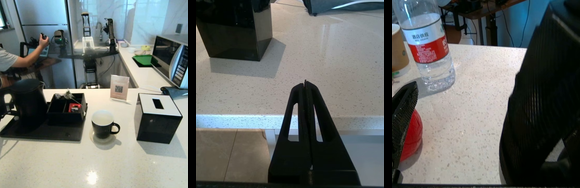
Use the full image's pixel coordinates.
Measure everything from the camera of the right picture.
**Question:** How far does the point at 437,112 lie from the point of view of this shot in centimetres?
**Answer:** 27.3 centimeters

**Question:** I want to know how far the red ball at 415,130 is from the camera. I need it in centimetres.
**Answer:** 19.1 centimeters

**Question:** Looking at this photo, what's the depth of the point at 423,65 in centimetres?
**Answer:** 27.5 centimeters

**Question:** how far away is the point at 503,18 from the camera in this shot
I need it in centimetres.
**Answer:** 151.2 centimeters

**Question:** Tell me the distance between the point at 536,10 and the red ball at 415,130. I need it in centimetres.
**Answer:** 149.3 centimeters

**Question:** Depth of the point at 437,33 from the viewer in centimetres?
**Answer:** 25.4 centimeters

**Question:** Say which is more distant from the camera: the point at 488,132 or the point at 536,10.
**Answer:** the point at 536,10

